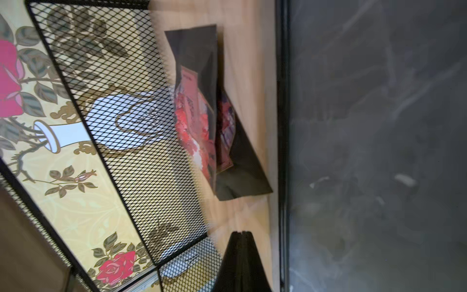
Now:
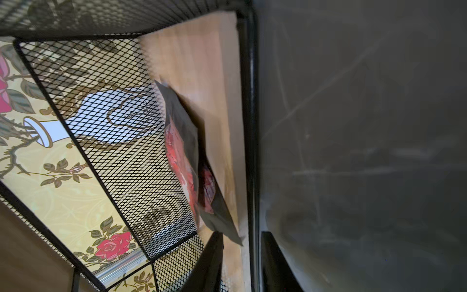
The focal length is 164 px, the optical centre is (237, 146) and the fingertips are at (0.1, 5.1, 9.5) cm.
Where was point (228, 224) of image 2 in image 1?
[252, 169]
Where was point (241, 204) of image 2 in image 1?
[270, 126]
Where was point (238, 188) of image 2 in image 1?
[267, 103]
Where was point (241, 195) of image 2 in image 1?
[270, 113]
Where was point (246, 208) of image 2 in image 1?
[275, 132]
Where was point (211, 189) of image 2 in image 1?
[229, 131]
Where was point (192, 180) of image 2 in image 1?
[207, 124]
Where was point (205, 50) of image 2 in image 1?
out of view
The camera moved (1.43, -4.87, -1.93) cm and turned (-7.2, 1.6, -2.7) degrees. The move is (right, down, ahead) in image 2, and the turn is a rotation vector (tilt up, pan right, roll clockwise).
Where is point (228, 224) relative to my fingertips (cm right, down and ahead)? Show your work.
Match in image 1: (252, 169)
Lens distortion: small
With the camera's turn undone = (252, 169) rotated by (7.2, -1.6, 2.7) degrees = (247, 149)
Shift in y = 149 - 224 = -75 px
Pixels from centre = 149 - 146 = 3 px
Depth = (focal length * move down - pixels from centre * move ahead) / shift = (164 * (-4.87) - 3 * (-1.93)) / (-75) = (-798.68 - (-5.79)) / (-75) = -792.89 / (-75) = 10.6 cm
Right of the camera ~ -0.6 cm
Down from the camera ~ 4.7 cm
Offset = (right, down, depth) - fingertips = (-0.6, 4.7, 10.6) - (0.1, 5.1, 9.5) = (-0.7, -0.4, 1.1) cm
Would closing now pinch that exact spot? maybe
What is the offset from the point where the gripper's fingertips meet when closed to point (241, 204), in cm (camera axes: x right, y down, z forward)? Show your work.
Match in image 1: (270, 126)
Lens distortion: small
With the camera's turn undone = (270, 126) rotated by (7.2, -1.6, 2.7) degrees = (267, 106)
Shift in y = 106 - 204 = -98 px
Pixels from centre = 106 - 146 = -40 px
Depth = (focal length * move down - pixels from centre * move ahead) / shift = (164 * (-4.87) - (-40) * (-1.93)) / (-98) = (-798.68 - 77.2) / (-98) = -875.88 / (-98) = 8.9 cm
Right of the camera ~ 0.2 cm
Down from the camera ~ 2.9 cm
Offset = (right, down, depth) - fingertips = (0.2, 2.9, 8.9) - (0.1, 5.1, 9.5) = (0.1, -2.2, -0.6) cm
Would closing now pinch that exact spot? no
